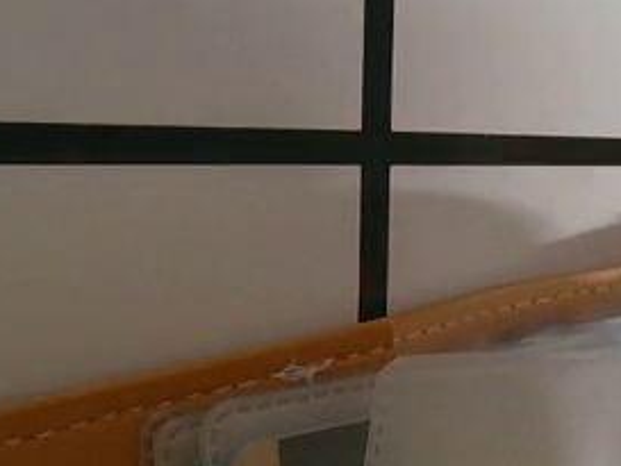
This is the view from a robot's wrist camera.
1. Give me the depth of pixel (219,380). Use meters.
About 0.098 metres.
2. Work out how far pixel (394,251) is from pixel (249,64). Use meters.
About 0.028 metres.
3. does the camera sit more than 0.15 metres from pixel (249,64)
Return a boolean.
False
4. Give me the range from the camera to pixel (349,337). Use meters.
About 0.105 metres.
